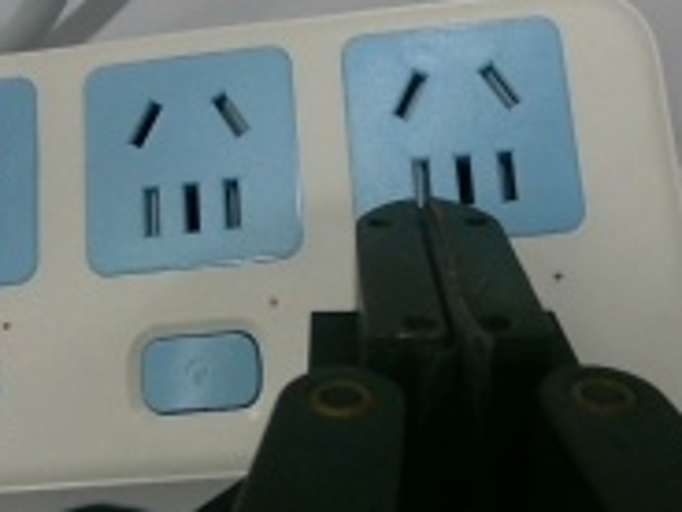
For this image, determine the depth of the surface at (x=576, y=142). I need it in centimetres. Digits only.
12.0
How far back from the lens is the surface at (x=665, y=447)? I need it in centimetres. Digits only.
6.5
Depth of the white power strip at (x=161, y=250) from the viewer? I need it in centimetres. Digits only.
12.5
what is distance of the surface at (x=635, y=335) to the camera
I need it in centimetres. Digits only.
11.6
